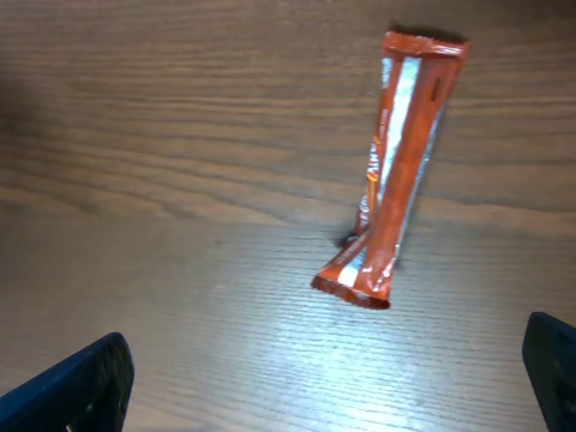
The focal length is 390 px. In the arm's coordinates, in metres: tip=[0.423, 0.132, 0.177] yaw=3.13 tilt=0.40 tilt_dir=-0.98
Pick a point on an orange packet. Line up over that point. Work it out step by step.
Orange packet: pixel (421, 59)
Spot straight below the gripper: (372, 247)
Offset right in the image ≈ 0.026 m
Offset up in the image ≈ 0.114 m
Image right, in the arm's axes = (cos(yaw), sin(yaw)) = (cos(3.13), sin(3.13)) = (-1.000, 0.012)
Image up, in the arm's axes = (-sin(yaw), cos(yaw)) = (-0.012, -1.000)
Move = offset right * image right + offset up * image up = 0.026 * (-1.000, 0.012) + 0.114 * (-0.012, -1.000) = (-0.027, -0.114) m
New position = tip + move = (0.423, 0.132) + (-0.027, -0.114) = (0.396, 0.018) m
Length of the move = sqrt((-0.027)^2 + (-0.114)^2) = 0.117 m
Lined up to begin with (within 0.02 m)? 0.117 >= 0.02, so no
